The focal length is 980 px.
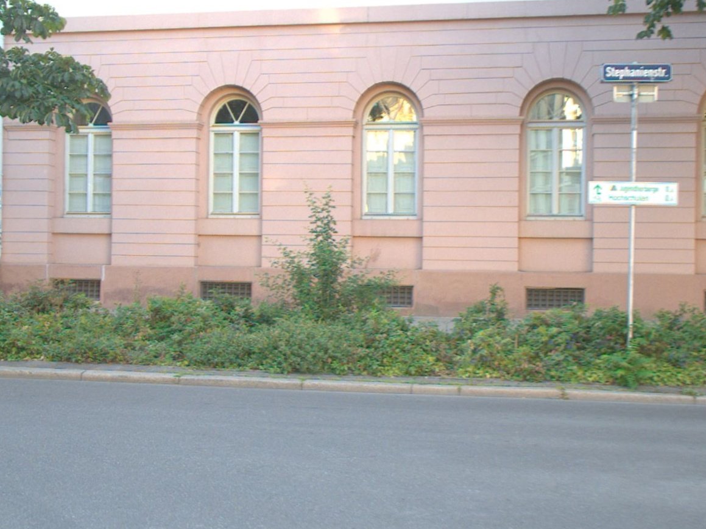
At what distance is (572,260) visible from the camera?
17938 millimetres

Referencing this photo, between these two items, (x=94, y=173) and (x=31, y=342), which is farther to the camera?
(x=94, y=173)

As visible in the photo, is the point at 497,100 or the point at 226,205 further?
the point at 226,205

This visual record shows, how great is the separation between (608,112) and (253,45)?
6.70 meters

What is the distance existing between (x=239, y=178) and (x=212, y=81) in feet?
6.10

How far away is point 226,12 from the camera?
61.3 feet

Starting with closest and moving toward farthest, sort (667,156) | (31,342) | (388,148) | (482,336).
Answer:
1. (482,336)
2. (31,342)
3. (667,156)
4. (388,148)

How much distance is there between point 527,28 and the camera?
1775 cm

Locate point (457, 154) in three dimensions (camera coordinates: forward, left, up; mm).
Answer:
(18014, -1917, 1923)

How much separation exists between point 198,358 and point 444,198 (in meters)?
7.13

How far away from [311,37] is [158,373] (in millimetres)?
8676

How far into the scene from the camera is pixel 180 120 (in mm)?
18922

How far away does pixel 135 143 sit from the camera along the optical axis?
62.8 ft

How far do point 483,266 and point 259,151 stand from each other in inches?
193

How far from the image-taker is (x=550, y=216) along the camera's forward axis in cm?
1805

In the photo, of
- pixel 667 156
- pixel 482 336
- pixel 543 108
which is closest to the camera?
pixel 482 336

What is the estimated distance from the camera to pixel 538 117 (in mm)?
18198

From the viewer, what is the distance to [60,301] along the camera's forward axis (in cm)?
1562

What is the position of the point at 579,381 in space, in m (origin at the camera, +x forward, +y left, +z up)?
(11.13, -2.55, -1.26)

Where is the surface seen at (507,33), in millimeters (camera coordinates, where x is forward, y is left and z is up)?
(17806, -2806, 4009)

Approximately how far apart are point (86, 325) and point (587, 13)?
1028cm

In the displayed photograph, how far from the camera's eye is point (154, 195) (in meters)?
19.1

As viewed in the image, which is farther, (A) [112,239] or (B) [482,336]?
(A) [112,239]
